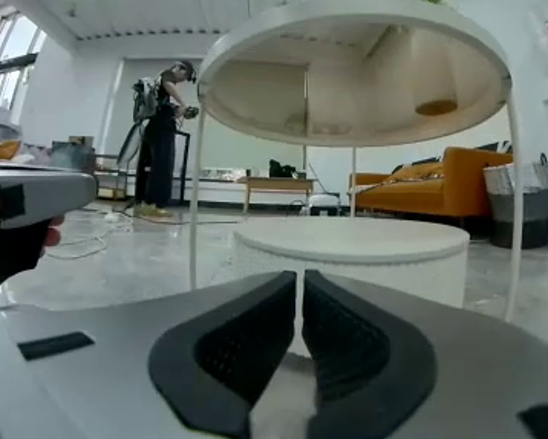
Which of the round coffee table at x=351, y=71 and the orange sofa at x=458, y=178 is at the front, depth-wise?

The round coffee table

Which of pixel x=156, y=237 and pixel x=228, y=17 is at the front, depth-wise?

Pixel x=156, y=237

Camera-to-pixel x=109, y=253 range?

86.3 cm

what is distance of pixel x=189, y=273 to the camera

76.1 cm

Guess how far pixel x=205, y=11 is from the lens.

252.5 cm

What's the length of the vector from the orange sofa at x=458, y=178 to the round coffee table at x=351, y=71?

117.3 cm

